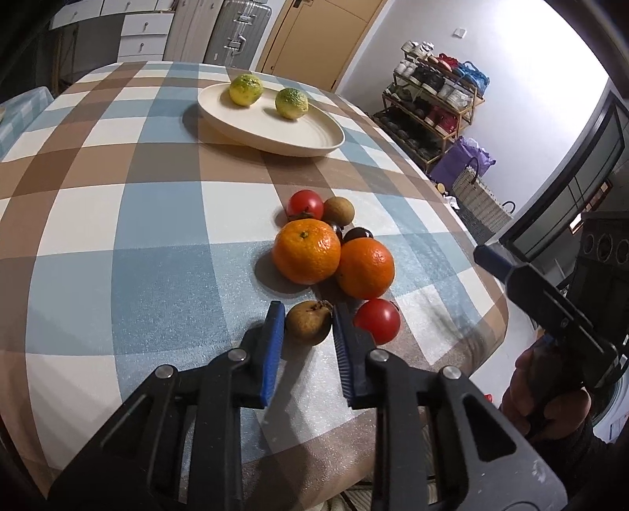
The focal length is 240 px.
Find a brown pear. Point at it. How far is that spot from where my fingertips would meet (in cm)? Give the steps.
Where the fingertips would meet: at (307, 309), depth ≈ 13.1 cm
Brown pear: at (307, 323), depth ≈ 13.1 cm
Ahead = object depth - fingertip depth = 13.1 - 13.1 = 0.0 cm
Right of the fingertips ≈ 0.0 cm
Down from the fingertips ≈ 0.8 cm
Straight-line distance = sqrt(ahead^2 + right^2 + down^2) = sqrt(0.0^2 + 0.0^2 + 0.8^2) = 0.8 cm
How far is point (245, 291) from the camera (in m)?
0.163
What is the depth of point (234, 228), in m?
0.193
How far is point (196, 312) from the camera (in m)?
0.138
